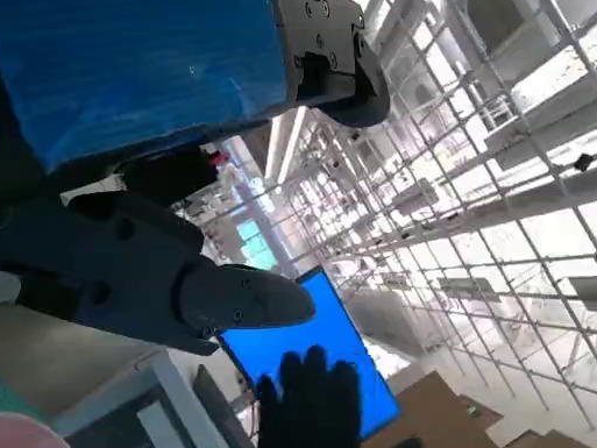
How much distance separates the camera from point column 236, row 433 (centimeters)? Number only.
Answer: 115.7
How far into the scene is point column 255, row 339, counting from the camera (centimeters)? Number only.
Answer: 114.6
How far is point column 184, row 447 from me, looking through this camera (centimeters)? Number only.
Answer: 102.3
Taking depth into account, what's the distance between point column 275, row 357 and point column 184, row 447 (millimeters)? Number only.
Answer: 295
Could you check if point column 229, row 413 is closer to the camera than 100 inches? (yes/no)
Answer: Yes
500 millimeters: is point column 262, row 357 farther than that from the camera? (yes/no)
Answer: Yes
